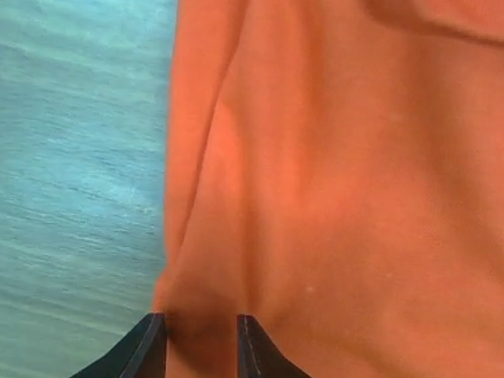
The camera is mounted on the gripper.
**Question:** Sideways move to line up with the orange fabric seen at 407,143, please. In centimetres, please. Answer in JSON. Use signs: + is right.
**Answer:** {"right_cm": 5.4}

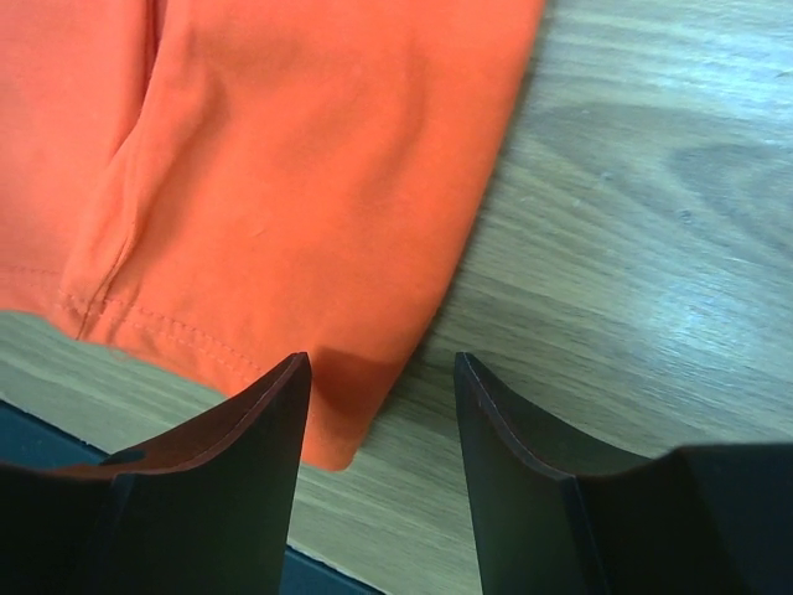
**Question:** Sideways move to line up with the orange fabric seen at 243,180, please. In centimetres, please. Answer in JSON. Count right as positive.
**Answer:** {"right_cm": -4.1}

